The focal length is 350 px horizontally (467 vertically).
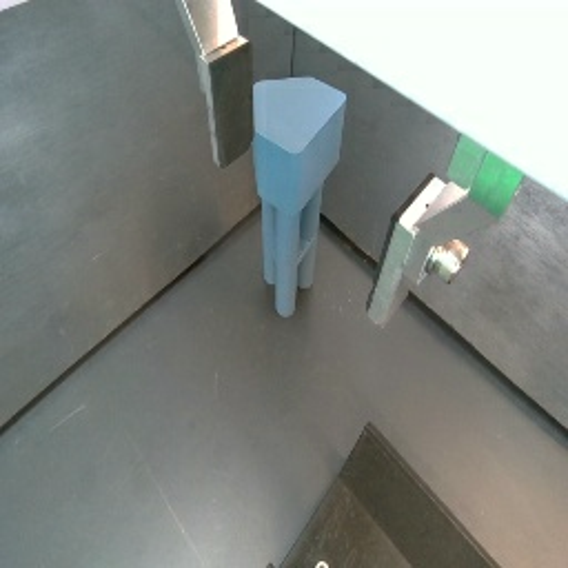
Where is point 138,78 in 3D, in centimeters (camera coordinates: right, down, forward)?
(-12.9, -14.6, 32.2)

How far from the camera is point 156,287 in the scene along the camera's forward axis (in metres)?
0.34

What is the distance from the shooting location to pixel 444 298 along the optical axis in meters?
0.32

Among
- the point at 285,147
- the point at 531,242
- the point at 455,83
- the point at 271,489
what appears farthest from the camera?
the point at 531,242

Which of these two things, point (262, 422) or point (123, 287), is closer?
point (262, 422)

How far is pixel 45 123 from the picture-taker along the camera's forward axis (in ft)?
0.94

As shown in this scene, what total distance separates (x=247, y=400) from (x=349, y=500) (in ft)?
0.33

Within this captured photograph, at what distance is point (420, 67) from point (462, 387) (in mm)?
285

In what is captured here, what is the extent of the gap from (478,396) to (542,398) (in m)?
0.05

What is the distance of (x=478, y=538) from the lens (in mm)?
249

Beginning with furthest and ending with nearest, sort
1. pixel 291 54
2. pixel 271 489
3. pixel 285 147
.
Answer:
pixel 291 54 > pixel 271 489 > pixel 285 147

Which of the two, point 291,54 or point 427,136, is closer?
point 427,136

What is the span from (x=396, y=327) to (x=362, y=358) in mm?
43

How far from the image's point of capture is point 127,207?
321mm

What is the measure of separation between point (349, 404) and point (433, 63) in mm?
253

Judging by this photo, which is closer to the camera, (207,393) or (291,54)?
(207,393)

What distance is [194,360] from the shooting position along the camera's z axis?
1.032 ft

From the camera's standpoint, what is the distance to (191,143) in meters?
0.35

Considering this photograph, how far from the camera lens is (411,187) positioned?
0.34 meters

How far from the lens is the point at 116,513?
257 mm

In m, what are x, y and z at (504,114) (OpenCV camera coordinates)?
(0.042, -0.024, 0.064)

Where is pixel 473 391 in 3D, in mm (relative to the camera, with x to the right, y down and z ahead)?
(171, 69, 300)

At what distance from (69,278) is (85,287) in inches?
0.52
